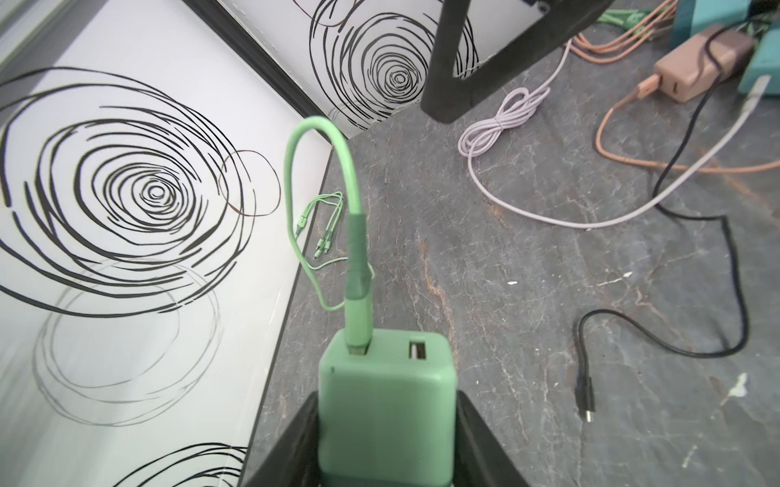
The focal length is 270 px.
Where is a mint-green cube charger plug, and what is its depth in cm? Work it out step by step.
Pixel: (388, 391)
Opposite edges: (318, 407), (455, 408)
Size in pixels = √((455 - 318)² + (408 - 407)²) = 137 px
True size ≈ 4.0 cm
Depth = focal length · true size / size in pixels = 270 · 4.0 / 137 = 7.9 cm
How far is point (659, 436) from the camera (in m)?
0.183
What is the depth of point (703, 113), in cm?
23.7
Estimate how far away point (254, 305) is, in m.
0.495
